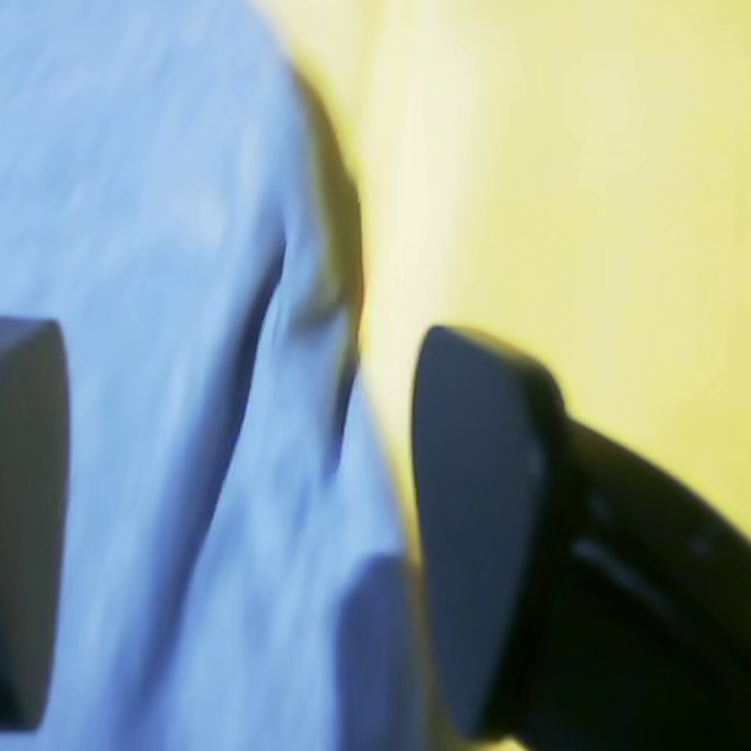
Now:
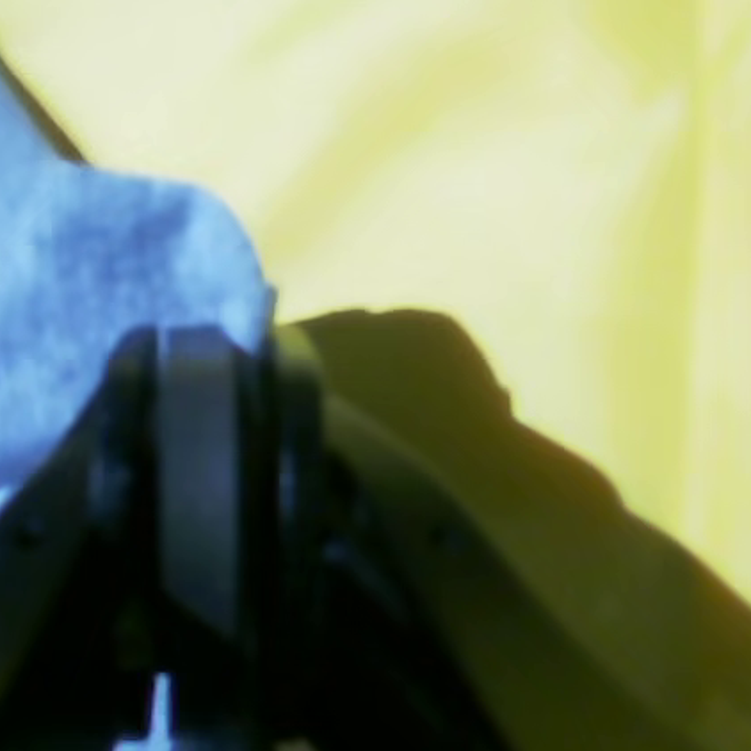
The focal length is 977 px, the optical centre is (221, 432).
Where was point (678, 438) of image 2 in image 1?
[380, 10]
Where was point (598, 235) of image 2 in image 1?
out of view
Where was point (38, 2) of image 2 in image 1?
out of view
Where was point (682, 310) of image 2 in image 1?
out of view
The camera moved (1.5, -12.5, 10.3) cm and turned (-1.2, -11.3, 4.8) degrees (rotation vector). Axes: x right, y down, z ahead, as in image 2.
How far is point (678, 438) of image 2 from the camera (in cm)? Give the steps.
In image 1: (380, 10)
Lens distortion: small
Without the rotation = (380, 10) rotated by (1.2, 11.3, -4.8) degrees = (549, -58)
Disparity in y = -58 - 438 = -496 px
Pixels from centre = -58 - 432 = -490 px
Depth = (focal length * move down - pixels from centre * move ahead) / disparity = (977 * (-12.5) - (-490) * 10.3) / (-496) = (-12212.5 - (-5047)) / (-496) = -7165.5 / (-496) = 14.4 cm
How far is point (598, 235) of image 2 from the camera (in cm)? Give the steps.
In image 1: out of view, so can't triangulate
Depth ~ 15.4 cm
